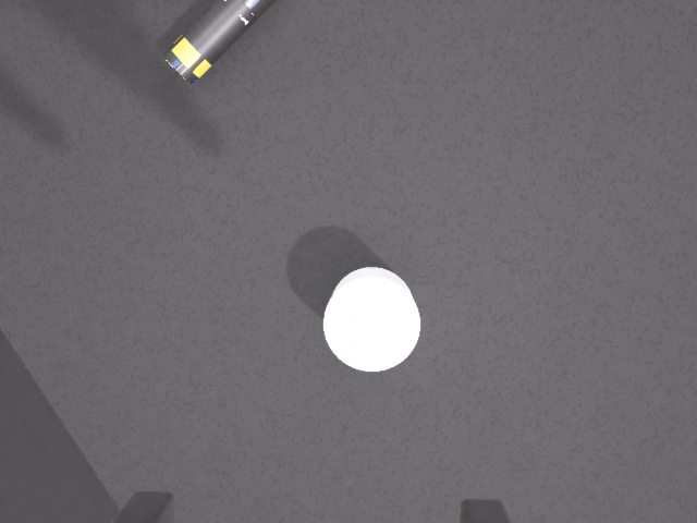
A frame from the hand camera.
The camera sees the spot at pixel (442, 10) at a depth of 9.9 in.
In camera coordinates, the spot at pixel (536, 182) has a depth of 10.1 in.
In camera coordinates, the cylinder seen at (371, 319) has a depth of 9.2 in.
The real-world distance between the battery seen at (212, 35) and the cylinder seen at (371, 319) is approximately 5.9 in.
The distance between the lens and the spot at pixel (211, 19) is 9.4 in.
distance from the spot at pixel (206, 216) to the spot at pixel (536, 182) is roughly 6.6 in
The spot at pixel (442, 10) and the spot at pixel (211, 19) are 4.3 in apart.
